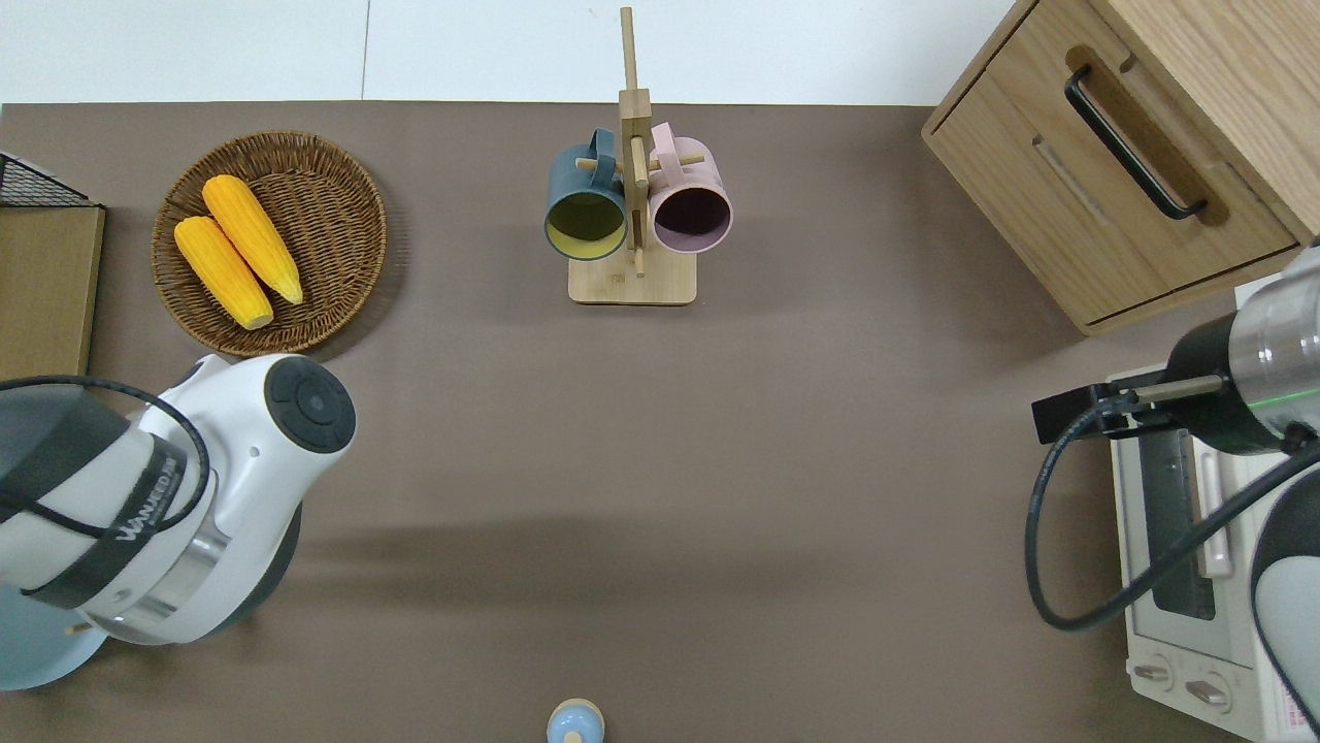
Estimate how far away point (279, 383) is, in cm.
43.6
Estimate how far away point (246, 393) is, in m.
0.427
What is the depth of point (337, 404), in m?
0.469
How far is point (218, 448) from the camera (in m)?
0.435
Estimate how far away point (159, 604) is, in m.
0.392
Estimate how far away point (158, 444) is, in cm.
40.7
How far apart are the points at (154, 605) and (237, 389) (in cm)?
12.5
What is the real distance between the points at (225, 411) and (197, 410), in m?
0.027
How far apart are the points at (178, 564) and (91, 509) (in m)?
0.053
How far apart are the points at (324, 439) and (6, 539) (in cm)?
15.2
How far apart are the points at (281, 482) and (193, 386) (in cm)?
9.9
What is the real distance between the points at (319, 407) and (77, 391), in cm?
12.0
